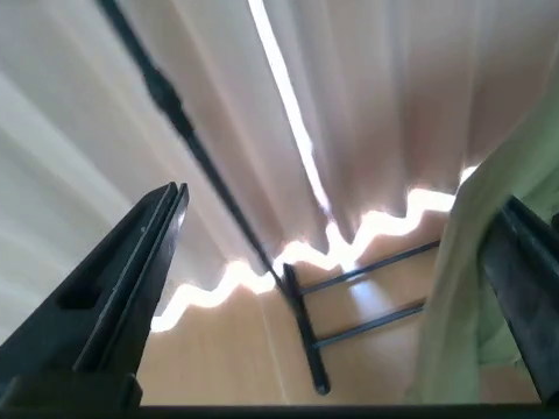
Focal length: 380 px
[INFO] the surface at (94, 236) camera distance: 92 cm
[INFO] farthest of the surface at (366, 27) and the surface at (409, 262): the surface at (409, 262)
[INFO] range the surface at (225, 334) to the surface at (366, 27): 89 cm
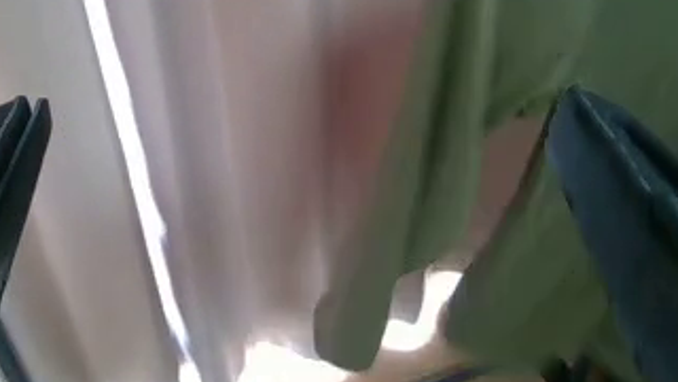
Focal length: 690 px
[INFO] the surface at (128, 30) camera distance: 57 cm
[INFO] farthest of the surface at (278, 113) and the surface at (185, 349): the surface at (185, 349)
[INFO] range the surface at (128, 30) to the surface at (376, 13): 30 cm
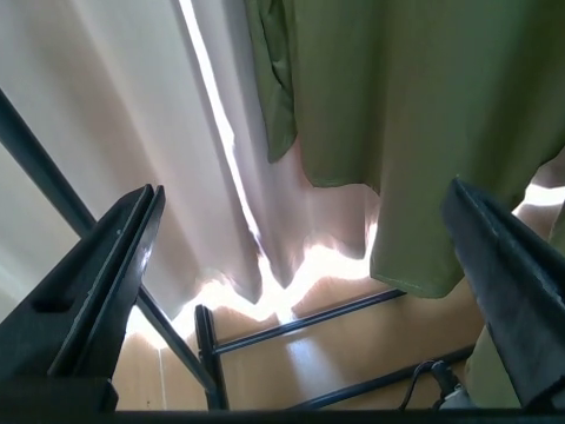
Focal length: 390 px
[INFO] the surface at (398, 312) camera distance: 82 cm
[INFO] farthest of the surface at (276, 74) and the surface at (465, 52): the surface at (276, 74)
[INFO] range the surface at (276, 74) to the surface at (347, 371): 57 cm
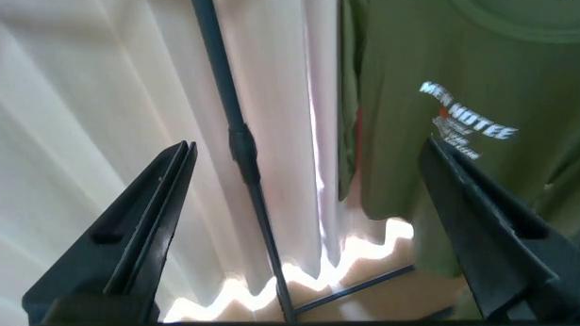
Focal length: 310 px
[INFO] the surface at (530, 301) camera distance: 9 cm
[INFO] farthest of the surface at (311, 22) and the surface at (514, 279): the surface at (311, 22)
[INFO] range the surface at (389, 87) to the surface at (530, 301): 46 cm
